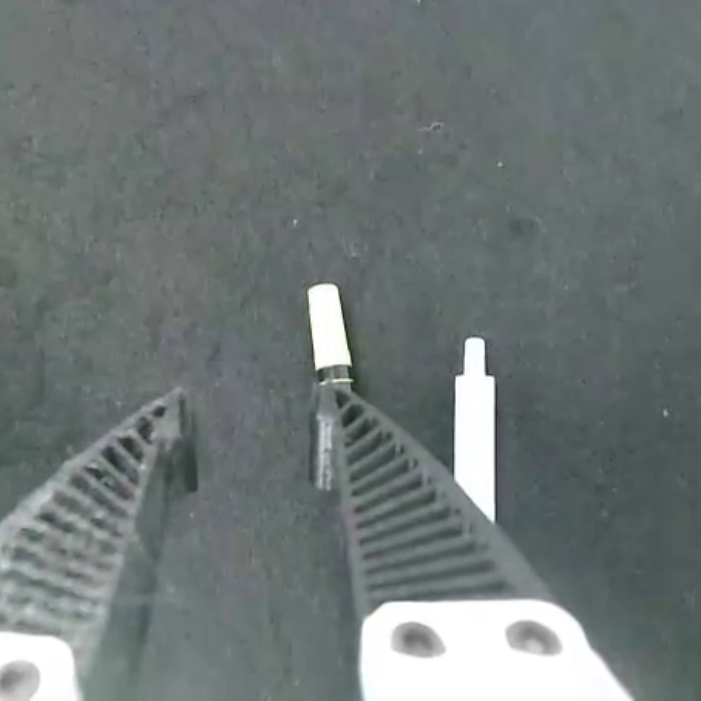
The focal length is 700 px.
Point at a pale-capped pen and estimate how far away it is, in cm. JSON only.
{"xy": [325, 332], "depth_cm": 20.6}
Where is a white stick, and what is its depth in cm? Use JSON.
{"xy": [476, 425], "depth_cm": 19.4}
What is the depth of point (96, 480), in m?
0.104
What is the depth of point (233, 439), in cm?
20.2
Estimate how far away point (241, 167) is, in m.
0.229
